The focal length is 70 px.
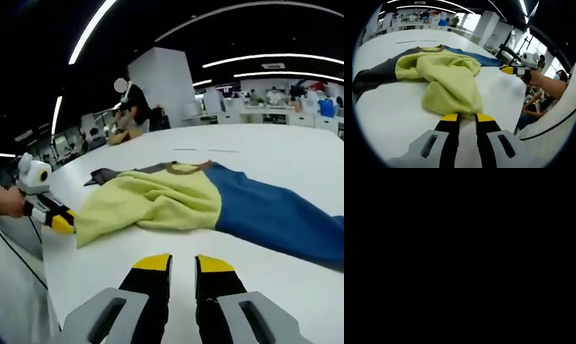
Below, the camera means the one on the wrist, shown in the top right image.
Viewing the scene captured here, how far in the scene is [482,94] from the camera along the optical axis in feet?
0.64

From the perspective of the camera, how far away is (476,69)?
274 mm

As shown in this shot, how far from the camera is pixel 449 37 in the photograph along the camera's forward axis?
0.59 m

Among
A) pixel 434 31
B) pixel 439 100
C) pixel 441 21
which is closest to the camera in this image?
pixel 439 100

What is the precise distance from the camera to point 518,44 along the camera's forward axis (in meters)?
3.01

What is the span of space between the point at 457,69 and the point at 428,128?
0.15 meters

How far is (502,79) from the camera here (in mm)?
316

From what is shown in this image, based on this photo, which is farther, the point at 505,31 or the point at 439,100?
the point at 505,31

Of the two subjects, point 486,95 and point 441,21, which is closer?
point 486,95

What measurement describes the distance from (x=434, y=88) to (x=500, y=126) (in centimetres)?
15.9

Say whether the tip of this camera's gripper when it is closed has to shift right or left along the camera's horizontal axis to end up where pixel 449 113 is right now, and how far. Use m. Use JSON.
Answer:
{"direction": "left", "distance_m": 0.026}

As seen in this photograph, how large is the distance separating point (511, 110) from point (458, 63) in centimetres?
22.5

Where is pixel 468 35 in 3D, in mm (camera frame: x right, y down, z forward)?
(33, -1882, 2590)

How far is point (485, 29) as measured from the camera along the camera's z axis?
10.482 ft

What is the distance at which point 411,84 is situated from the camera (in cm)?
12.8

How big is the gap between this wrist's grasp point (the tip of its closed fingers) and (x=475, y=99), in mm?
27

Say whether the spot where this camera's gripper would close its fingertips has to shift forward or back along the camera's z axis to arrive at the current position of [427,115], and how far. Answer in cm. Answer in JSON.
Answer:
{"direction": "back", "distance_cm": 2.2}

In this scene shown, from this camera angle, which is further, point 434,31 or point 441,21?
point 441,21

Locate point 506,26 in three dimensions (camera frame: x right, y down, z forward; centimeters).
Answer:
(239.7, -337.9, 304.0)

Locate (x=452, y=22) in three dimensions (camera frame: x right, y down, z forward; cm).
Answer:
(-85.1, -359.3, 330.1)

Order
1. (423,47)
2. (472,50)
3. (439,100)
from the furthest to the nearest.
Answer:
(472,50)
(423,47)
(439,100)

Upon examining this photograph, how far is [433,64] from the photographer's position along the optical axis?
0.15m

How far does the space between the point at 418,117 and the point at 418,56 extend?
150mm

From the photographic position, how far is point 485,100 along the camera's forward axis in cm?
18.2

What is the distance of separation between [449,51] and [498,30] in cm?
488.8

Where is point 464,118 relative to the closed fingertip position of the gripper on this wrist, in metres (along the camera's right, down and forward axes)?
(-0.002, 0.018, 0.002)

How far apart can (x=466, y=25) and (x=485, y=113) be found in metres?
5.77
